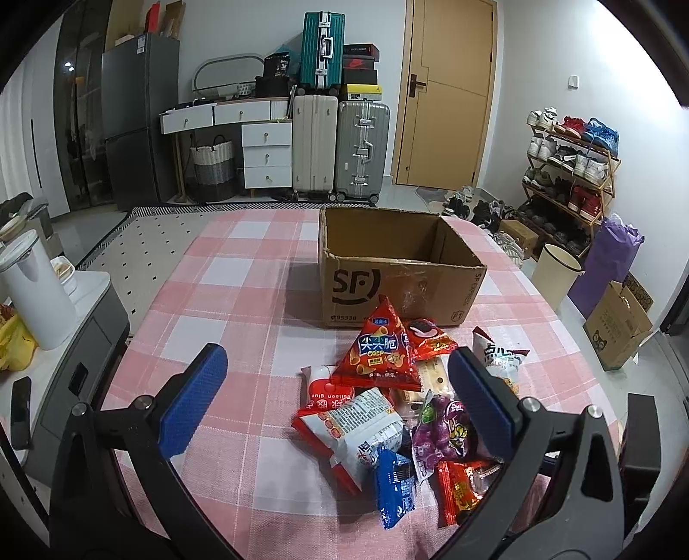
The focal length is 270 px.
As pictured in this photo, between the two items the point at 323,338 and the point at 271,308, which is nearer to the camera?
the point at 323,338

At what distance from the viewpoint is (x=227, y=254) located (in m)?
0.463

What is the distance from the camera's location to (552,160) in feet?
3.913

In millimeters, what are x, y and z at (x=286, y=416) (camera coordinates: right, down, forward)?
(-52, 141, 234)

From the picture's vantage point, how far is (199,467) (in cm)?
17.3

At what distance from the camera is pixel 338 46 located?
1.319 metres

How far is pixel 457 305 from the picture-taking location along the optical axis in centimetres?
31.5

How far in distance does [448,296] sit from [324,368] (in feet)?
0.553

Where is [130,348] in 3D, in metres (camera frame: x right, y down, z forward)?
(-0.280, 0.101, 0.268)

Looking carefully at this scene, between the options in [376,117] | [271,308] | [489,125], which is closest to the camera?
[271,308]

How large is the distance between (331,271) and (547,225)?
184.9cm

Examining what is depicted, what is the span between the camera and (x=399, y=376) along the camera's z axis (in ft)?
0.759

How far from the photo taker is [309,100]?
1483mm

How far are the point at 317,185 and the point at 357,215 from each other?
1554mm

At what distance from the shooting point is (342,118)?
5.183 ft

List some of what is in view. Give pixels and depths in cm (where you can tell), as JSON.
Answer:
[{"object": "white kettle", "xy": [35, 293]}, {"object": "bin", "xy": [556, 276], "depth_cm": 96.2}, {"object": "open SF cardboard box", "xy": [398, 276], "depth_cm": 28.6}]

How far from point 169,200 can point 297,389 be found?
2.156 m

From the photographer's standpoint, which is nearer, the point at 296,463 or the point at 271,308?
the point at 296,463
